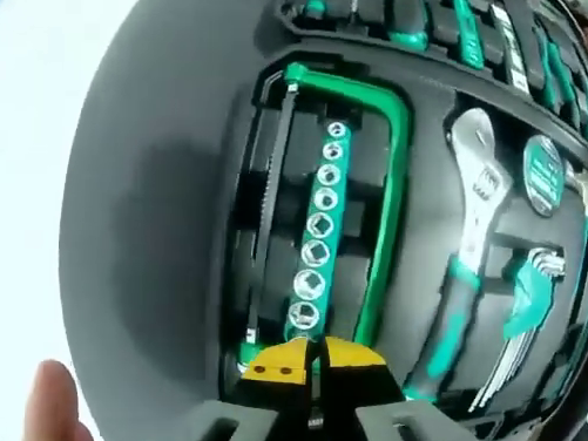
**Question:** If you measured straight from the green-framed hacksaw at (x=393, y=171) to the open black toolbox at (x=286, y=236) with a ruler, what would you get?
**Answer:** Roughly 6.5 centimeters.

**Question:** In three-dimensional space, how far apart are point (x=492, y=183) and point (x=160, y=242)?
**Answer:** Roughly 21.9 centimeters.

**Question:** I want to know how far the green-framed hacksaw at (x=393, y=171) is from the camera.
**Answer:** Roughly 12.1 centimeters.

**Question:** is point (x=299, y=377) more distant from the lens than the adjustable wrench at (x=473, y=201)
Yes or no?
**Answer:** No.

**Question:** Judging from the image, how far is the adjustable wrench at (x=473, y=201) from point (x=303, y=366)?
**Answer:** Roughly 12.1 centimeters.

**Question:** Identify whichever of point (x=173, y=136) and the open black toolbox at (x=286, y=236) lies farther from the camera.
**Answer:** Point (x=173, y=136).

